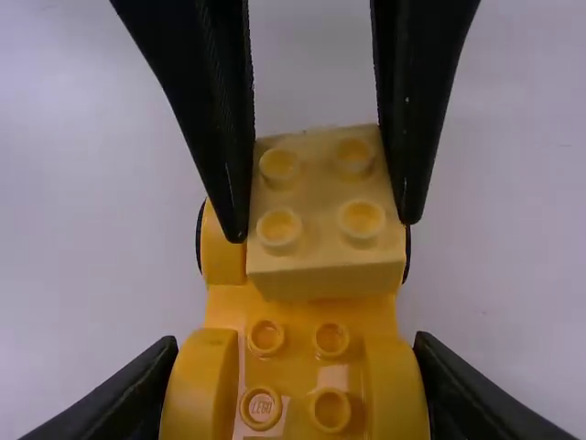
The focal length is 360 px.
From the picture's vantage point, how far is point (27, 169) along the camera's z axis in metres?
0.151

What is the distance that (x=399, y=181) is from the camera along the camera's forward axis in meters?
0.072

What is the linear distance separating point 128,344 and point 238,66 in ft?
0.291

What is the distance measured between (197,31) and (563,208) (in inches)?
5.48

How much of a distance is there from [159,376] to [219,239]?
3.7cm

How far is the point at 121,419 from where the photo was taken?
0.064 metres

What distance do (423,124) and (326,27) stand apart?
16.0 cm

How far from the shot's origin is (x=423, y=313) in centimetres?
11.4

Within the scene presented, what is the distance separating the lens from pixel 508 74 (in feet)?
0.558

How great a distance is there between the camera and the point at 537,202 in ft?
0.436

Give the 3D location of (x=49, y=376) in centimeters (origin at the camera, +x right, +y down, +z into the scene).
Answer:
(-7.4, 4.6, 10.8)

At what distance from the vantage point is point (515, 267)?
0.120 metres

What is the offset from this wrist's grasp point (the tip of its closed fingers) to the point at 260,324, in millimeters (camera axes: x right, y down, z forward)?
(-10, -8, 1)

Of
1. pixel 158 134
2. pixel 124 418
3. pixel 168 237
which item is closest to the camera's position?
pixel 124 418

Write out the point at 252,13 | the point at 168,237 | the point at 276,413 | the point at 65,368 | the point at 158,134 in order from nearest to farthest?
the point at 276,413 < the point at 65,368 < the point at 168,237 < the point at 158,134 < the point at 252,13

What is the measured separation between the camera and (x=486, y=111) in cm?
15.8

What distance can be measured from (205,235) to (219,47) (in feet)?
0.174

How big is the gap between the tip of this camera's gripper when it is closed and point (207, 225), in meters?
0.043

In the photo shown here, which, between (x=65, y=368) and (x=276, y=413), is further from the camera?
(x=65, y=368)

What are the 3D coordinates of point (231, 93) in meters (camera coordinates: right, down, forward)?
(-0.013, -0.027, 0.074)

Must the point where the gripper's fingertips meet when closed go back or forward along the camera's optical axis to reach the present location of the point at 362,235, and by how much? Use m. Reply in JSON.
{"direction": "back", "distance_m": 0.020}

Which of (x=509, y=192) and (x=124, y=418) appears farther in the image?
(x=509, y=192)

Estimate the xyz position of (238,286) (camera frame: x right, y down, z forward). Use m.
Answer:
(-0.016, 0.018, 0.105)

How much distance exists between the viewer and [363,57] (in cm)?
18.1

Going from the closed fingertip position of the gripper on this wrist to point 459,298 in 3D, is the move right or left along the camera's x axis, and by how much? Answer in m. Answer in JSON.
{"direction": "right", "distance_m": 0.053}

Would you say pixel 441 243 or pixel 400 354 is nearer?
pixel 400 354

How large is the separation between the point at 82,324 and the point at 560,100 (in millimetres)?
213
